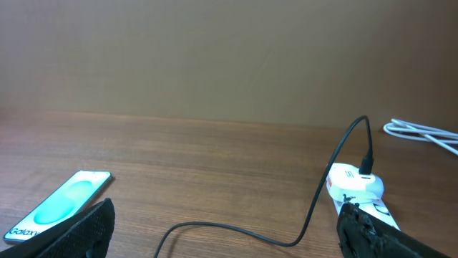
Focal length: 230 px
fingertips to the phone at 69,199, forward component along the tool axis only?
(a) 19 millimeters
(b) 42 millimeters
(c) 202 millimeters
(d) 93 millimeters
(c) 202 millimeters
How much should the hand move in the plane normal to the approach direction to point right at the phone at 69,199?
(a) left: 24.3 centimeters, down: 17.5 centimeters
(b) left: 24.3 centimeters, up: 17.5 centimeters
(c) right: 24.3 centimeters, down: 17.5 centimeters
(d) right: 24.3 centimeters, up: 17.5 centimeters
(a) left: 24.3 centimeters, down: 17.5 centimeters
